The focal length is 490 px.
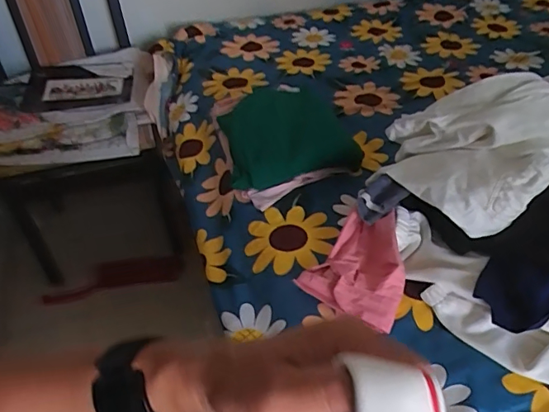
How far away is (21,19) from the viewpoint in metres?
1.559

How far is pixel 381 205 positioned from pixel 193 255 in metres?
0.870

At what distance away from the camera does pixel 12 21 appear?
1577mm

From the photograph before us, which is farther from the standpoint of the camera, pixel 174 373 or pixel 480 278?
pixel 480 278

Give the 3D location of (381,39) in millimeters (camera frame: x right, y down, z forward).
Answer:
(296, -457, 1345)

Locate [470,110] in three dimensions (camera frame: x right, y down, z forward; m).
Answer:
(0.289, -0.141, 0.709)

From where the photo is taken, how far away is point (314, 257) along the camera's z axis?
0.776 metres

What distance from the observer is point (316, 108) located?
1045 millimetres

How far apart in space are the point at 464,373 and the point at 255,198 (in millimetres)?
453

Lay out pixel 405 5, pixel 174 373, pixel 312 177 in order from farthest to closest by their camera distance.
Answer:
1. pixel 405 5
2. pixel 312 177
3. pixel 174 373

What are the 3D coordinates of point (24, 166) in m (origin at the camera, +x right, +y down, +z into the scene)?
(-0.594, -0.093, 1.215)

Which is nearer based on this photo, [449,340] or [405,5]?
[449,340]

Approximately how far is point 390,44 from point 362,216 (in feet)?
2.479

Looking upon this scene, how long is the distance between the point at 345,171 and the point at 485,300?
372mm

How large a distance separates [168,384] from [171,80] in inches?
45.65

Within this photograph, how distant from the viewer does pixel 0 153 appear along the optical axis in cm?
122.5

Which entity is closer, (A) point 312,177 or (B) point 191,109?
(A) point 312,177

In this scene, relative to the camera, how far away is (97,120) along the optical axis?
1288mm

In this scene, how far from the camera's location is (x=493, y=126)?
0.669 m

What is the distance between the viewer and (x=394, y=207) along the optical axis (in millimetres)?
743

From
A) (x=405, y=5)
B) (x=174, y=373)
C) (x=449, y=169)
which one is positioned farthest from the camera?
(x=405, y=5)

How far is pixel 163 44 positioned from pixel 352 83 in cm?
56.3

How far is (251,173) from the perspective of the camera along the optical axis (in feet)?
2.887
